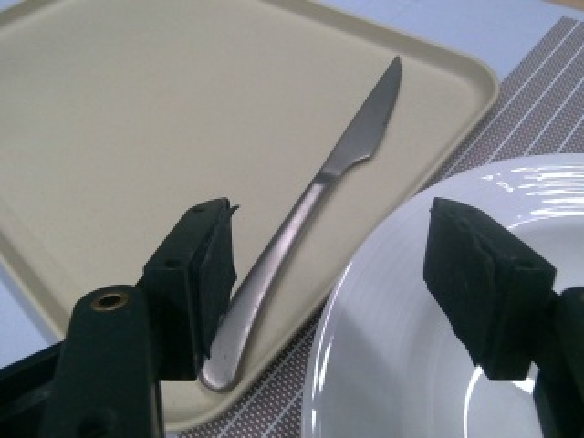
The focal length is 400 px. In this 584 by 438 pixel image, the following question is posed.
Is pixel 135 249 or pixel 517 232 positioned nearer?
pixel 517 232

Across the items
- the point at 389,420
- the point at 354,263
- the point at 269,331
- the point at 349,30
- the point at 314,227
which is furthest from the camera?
the point at 349,30

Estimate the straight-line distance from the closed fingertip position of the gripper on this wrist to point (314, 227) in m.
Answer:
0.081

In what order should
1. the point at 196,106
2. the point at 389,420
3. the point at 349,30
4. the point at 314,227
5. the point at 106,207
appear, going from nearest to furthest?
the point at 389,420
the point at 314,227
the point at 106,207
the point at 196,106
the point at 349,30

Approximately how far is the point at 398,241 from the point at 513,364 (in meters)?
0.077

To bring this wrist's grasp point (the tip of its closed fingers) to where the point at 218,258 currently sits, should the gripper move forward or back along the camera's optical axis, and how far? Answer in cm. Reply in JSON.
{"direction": "back", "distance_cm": 2.8}

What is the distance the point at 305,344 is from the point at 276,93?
6.40 inches

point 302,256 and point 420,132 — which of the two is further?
point 420,132

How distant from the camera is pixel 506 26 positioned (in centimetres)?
27.9

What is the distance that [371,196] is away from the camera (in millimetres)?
200

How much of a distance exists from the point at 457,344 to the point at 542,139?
0.450 ft

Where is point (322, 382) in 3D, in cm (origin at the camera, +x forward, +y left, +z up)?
(12.2, -0.9, -5.0)

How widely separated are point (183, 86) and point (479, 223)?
9.35 inches

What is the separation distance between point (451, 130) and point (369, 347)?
0.472 feet

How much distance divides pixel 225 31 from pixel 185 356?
0.957 feet

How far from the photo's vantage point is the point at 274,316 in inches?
6.63

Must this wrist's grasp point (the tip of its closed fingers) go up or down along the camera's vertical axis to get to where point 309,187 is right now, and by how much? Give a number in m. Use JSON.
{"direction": "up", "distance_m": 0.023}

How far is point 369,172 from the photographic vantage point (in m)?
0.210

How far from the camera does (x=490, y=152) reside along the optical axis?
21.4 cm

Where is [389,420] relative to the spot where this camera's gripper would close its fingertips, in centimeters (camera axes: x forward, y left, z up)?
(0.8, -1.9, -5.5)

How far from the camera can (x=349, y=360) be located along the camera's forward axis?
12.7 centimetres

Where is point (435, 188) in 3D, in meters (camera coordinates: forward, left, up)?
(0.160, -0.058, 0.012)

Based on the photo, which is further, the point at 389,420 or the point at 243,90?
the point at 243,90

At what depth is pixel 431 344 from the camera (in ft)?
0.456

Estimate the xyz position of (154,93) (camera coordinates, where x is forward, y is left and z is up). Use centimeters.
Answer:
(27.1, 9.4, 8.5)

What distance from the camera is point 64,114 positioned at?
0.879ft

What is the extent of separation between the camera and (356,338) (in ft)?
0.430
